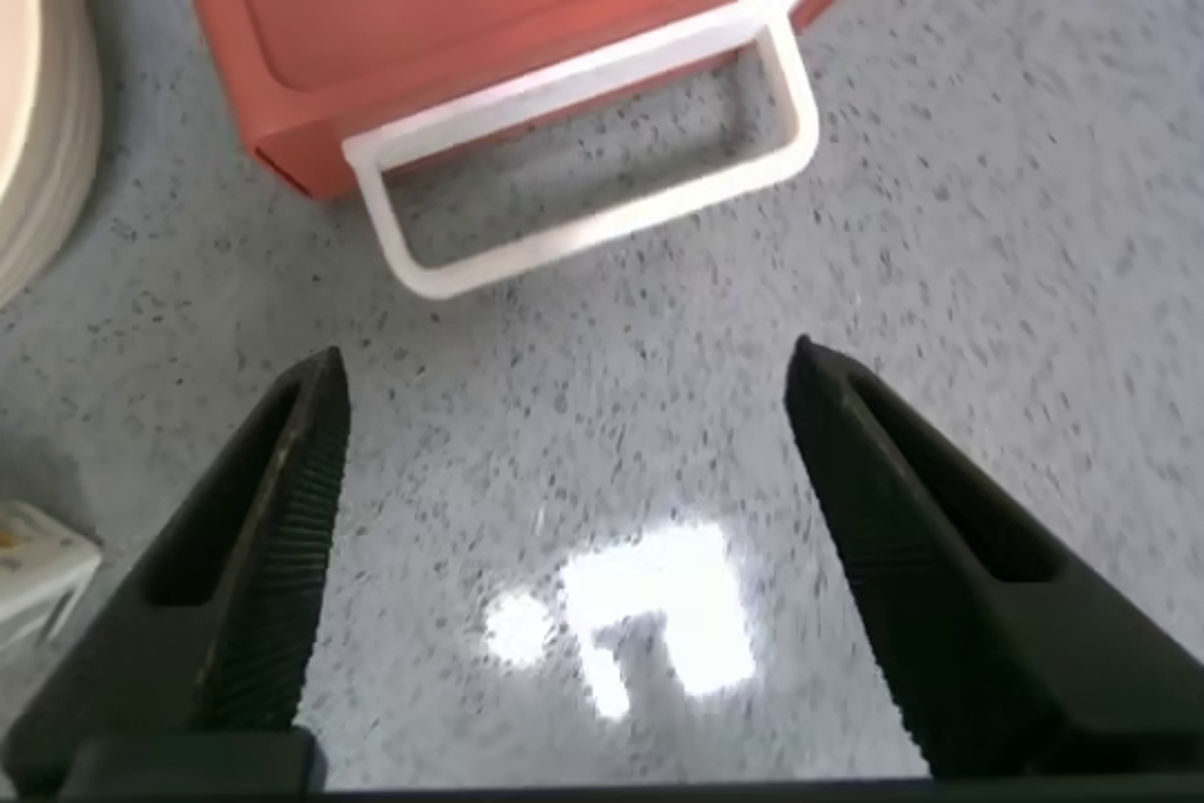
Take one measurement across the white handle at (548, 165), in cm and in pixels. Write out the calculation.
Physical span ≈ 14.8 cm
Endpoints: (375, 226), (806, 75)
Span in the image = sqrt((806 - 375)^2 + (226 - 75)^2) = 457 px
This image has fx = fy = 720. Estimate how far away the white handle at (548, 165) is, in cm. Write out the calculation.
Distance from the camera = focal length * physical span / span in the image = 720 * 14.8 / 457 = 23.3 cm
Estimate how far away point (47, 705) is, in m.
0.062
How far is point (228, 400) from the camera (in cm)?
27.8
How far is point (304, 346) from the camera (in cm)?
27.7
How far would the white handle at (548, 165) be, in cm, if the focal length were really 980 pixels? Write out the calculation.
Distance from the camera = focal length * physical span / span in the image = 980 * 14.8 / 457 = 31.7 cm
